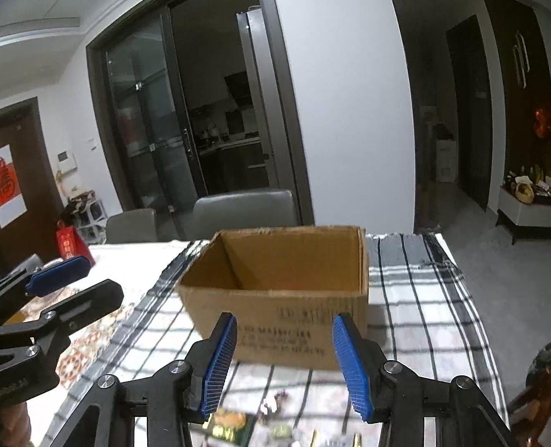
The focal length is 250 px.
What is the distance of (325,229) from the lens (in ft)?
1.193

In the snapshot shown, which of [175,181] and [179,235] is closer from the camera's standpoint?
[175,181]

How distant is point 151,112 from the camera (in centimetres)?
155.9

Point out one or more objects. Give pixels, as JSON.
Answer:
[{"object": "cardboard box", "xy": [281, 292]}]

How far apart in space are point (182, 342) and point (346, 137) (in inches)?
46.62

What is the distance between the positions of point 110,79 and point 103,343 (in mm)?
2039

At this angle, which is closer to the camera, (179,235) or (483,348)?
(483,348)

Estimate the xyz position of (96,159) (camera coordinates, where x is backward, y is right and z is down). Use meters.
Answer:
(-1.730, -1.523, -0.586)

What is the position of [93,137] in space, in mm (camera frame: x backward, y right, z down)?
(-1640, -1521, -760)

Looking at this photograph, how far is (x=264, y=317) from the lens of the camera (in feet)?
0.890

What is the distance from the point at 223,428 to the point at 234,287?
0.830 ft

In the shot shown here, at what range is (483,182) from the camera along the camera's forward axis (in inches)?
79.31

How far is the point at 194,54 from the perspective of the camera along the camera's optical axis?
307.9 cm

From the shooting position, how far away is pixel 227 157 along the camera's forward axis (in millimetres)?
3553

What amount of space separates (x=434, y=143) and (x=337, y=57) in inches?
96.66

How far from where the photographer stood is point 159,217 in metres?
1.970

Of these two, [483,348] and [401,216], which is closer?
[483,348]

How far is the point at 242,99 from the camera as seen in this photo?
3480 mm
